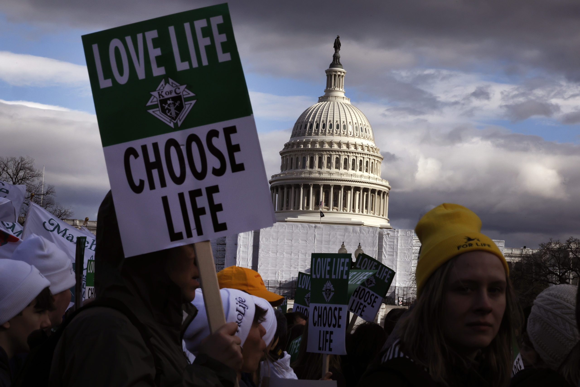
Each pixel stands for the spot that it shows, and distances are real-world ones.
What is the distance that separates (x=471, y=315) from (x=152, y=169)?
51.5 inches

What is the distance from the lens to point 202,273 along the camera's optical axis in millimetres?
2361

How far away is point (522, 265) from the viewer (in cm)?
5341

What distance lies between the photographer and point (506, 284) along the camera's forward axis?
2805mm

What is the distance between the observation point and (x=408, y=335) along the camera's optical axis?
268cm

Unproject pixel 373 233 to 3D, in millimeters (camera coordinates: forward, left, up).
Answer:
(74375, -8841, -4224)

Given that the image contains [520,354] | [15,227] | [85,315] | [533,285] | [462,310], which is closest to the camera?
[85,315]

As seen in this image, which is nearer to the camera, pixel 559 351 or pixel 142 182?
pixel 142 182

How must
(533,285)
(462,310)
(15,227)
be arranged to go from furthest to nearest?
(533,285), (15,227), (462,310)

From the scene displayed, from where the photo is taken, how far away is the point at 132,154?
96.7 inches

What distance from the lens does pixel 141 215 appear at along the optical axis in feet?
7.97

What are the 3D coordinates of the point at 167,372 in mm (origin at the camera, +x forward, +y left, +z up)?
(2330, 403, -591)

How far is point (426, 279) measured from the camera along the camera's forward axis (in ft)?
9.25

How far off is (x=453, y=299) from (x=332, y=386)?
202 centimetres

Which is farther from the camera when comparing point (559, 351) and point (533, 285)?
point (533, 285)

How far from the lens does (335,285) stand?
6234 millimetres

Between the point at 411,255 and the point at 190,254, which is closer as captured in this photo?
the point at 190,254

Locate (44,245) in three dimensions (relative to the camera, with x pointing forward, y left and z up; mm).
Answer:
(4566, 1585, -336)

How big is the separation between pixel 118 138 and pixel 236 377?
91cm

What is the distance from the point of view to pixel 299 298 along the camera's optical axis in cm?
889

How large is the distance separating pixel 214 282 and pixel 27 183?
4026cm

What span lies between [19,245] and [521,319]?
10.4 feet

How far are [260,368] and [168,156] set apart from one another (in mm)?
2571
